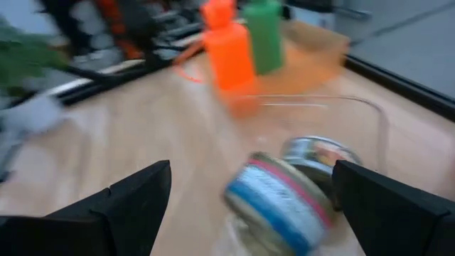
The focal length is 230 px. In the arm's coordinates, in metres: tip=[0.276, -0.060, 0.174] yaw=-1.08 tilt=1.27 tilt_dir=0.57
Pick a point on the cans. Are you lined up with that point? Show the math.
Cans: pixel (281, 195)
Going straight down, the gripper lands at: (270, 236)
Error right in the picture ≈ 0.012 m
Error up in the picture ≈ 0.020 m
Picture right, in the arm's axes = (cos(yaw), sin(yaw)) = (cos(-1.08), sin(-1.08)) = (0.471, -0.882)
Picture up, in the arm's axes = (-sin(yaw), cos(yaw)) = (0.882, 0.471)
Move = error right × picture right + error up × picture up = 0.012 × (0.471, -0.882) + 0.020 × (0.882, 0.471) = (0.023, -0.001) m
New position = tip + move = (0.276, -0.060) + (0.023, -0.001) = (0.299, -0.061) m
Distance to move = √(0.023² + (-0.001)²) = 0.023 m
Lined up (within 0.02 m)? 0.023 ≥ 0.02, so no
